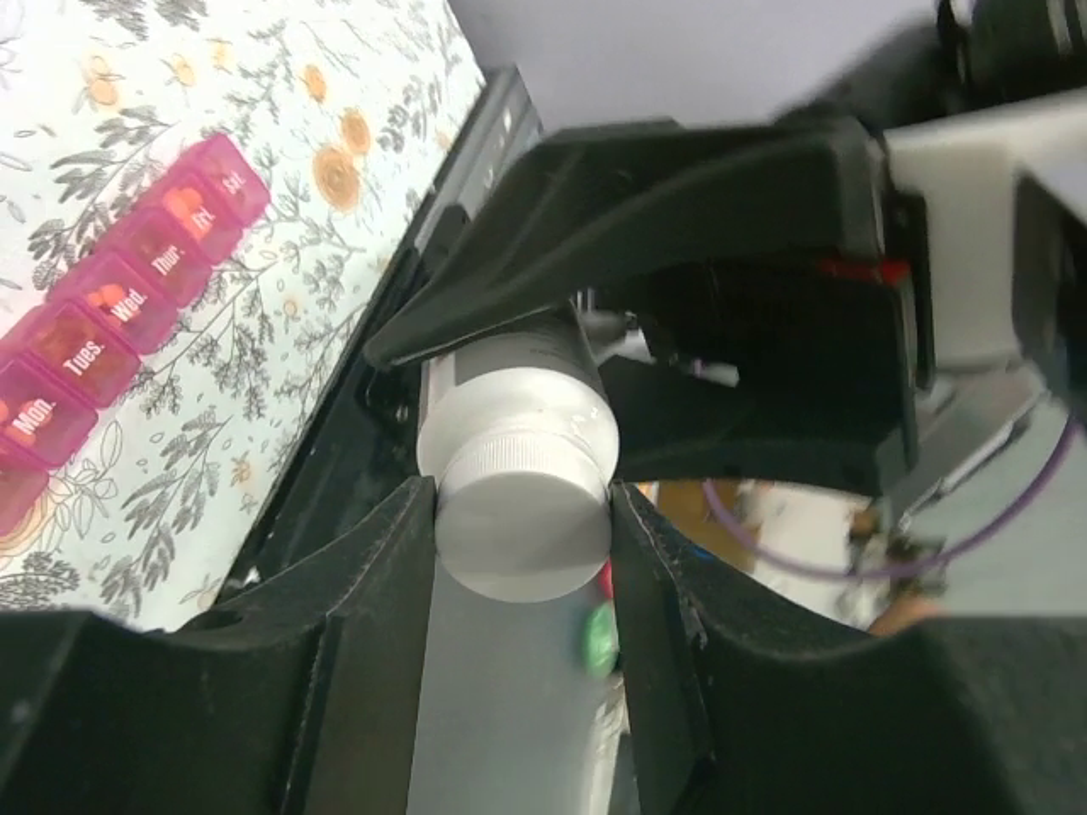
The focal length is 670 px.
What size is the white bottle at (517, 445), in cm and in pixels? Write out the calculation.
Physical size ≈ 6.4 cm
Edges: (492, 337), (552, 598)
Size in the image = √((552 − 492)² + (598 − 337)²) = 268 px
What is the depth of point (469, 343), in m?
0.169
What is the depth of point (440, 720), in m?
0.478
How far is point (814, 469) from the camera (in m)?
0.175
